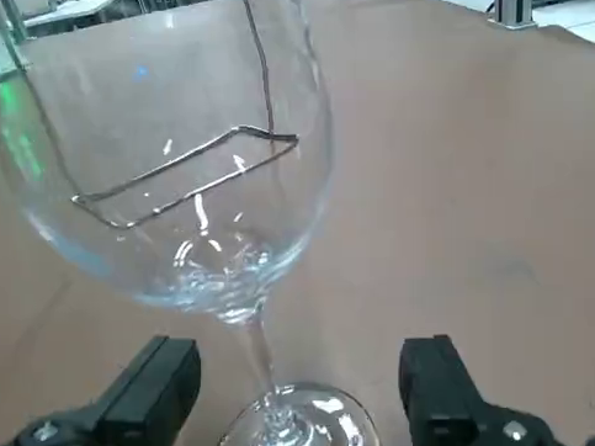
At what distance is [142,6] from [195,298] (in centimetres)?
6.6

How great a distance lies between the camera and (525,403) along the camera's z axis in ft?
0.639

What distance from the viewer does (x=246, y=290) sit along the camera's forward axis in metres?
0.122

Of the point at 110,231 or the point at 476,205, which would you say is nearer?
the point at 110,231

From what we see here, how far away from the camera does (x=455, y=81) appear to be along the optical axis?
0.531 metres

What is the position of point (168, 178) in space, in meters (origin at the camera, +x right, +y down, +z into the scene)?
(-0.027, -0.010, 0.102)

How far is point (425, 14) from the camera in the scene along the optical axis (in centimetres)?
86.2

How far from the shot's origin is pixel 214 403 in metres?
0.231

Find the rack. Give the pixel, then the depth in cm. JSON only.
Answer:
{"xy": [182, 170], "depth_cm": 10.2}

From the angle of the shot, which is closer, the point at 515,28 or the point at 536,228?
the point at 536,228

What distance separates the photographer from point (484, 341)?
0.226m

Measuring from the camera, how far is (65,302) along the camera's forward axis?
1.062ft

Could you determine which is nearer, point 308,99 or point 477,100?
point 308,99

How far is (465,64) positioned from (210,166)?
1.823ft

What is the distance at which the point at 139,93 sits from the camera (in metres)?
0.092

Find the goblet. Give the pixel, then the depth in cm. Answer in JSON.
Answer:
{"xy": [158, 116], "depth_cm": 9.5}

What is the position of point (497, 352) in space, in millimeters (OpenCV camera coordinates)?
(94, 61, 219)

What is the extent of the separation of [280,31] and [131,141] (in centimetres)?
3.9

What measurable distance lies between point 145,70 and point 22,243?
14.76 inches
